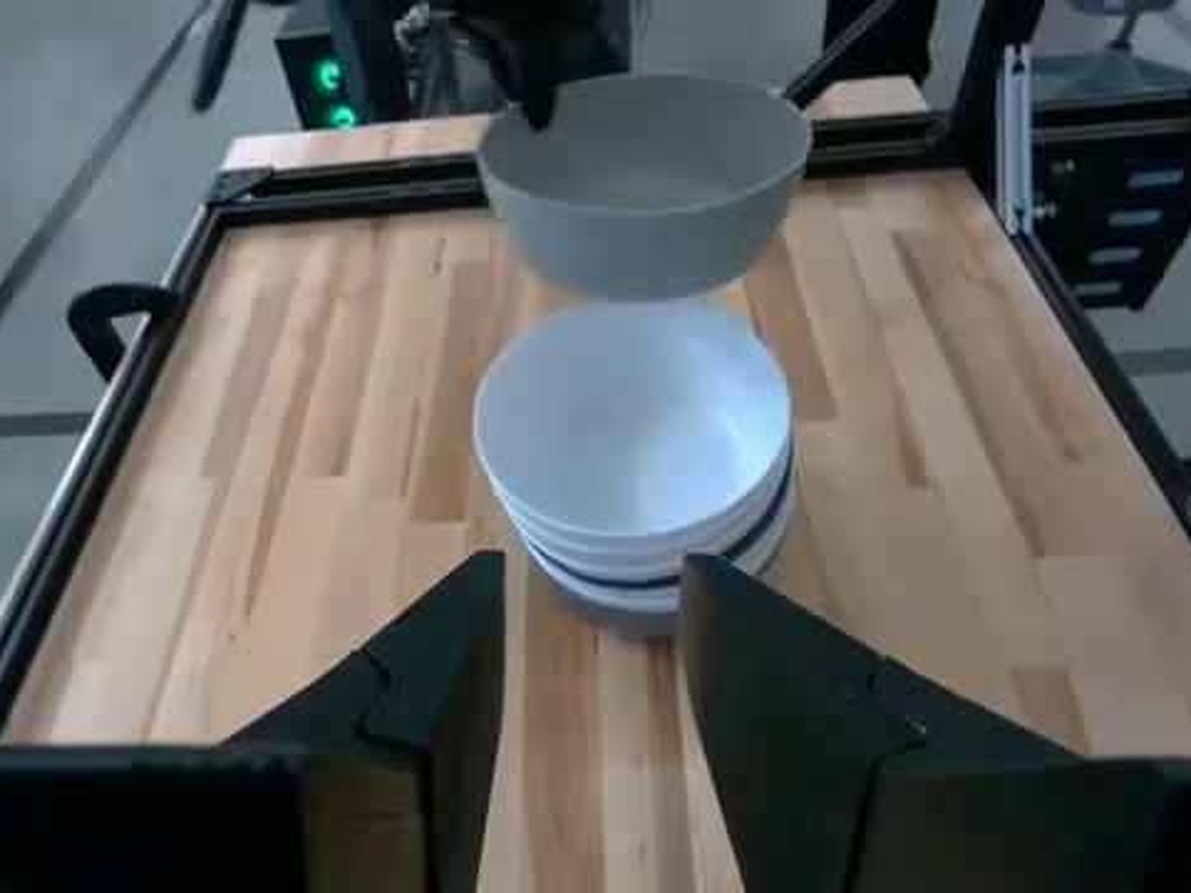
camera to the white bowl seen at column 636, row 405 distance pls
Round it.
=> 44 centimetres
For my lab report, what is the width of the grey bowl seen at column 663, row 234? Round it.
=> 14 centimetres
Depth reading at the grey bowl seen at column 663, row 234? Round it.
=> 35 centimetres
